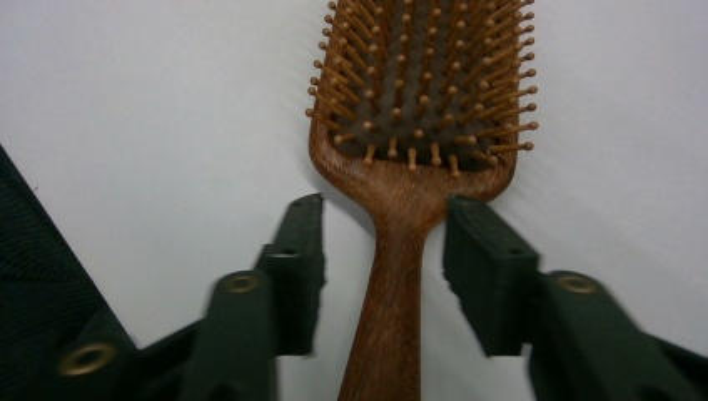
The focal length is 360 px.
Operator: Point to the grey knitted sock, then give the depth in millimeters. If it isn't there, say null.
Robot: null
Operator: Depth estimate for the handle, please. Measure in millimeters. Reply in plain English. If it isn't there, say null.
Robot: The depth of the handle is 127 mm.
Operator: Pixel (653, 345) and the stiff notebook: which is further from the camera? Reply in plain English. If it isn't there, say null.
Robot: null
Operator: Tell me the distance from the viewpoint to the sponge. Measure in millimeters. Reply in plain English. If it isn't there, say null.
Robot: null
